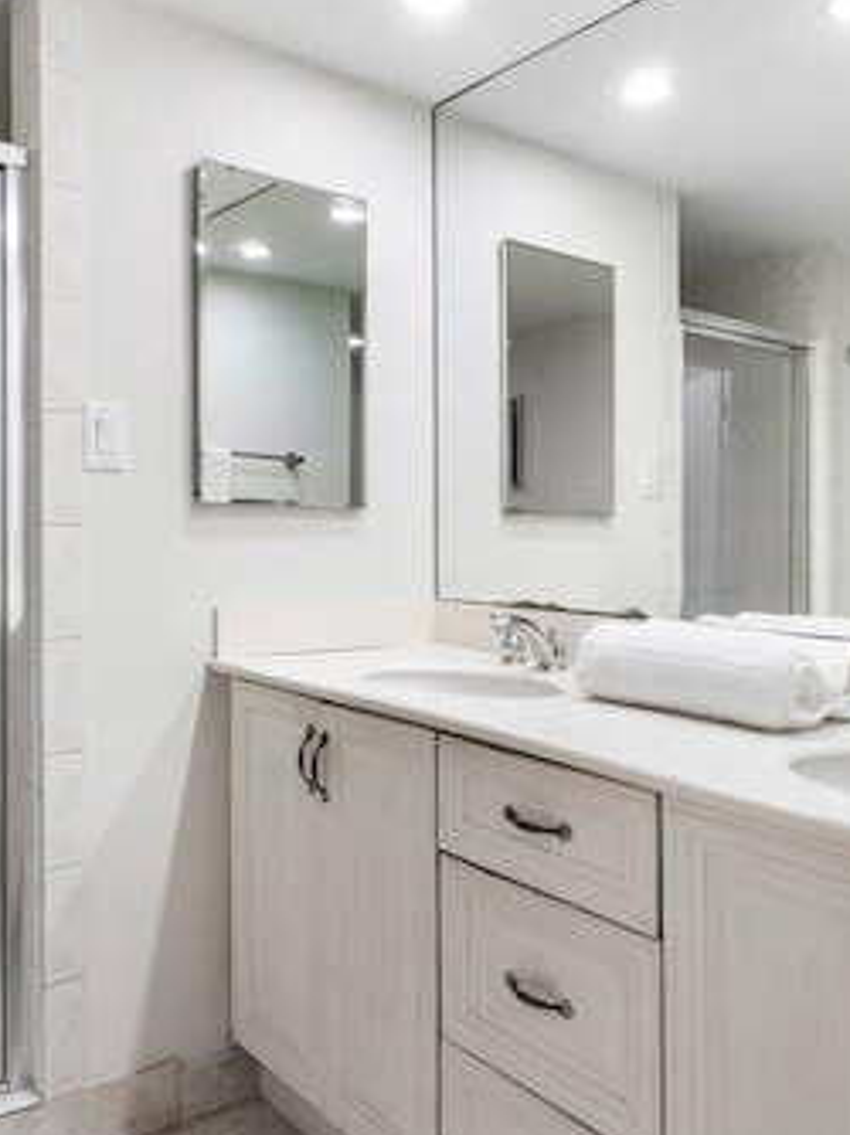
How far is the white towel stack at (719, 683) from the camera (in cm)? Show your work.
Edges: (574, 653), (834, 694)
Real size ≈ 37.8 cm
Size in the image = √((834 − 574)² + (694 − 653)²) = 263 px
Focal length ≈ 980 px
Depth = focal length × real size ÷ size in the image = 980 × 37.8 ÷ 263 = 140.9 cm
